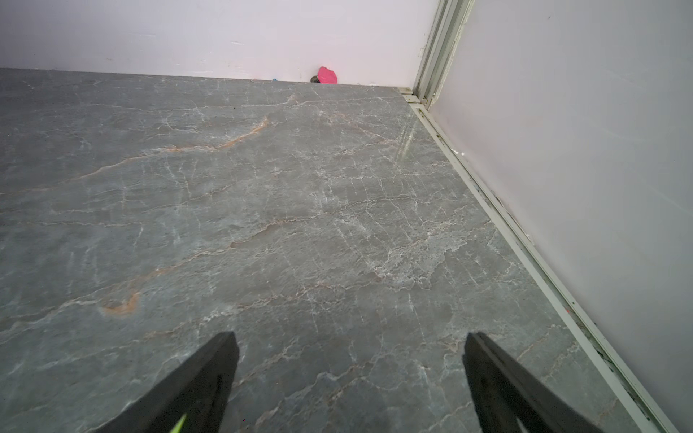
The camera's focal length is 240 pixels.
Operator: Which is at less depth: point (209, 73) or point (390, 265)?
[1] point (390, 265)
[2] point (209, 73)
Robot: 1
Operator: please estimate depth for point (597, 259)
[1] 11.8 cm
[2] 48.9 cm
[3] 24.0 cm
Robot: 3
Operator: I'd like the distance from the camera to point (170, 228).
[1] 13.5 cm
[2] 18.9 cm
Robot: 2
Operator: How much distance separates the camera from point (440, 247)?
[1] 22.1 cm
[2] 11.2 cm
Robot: 1
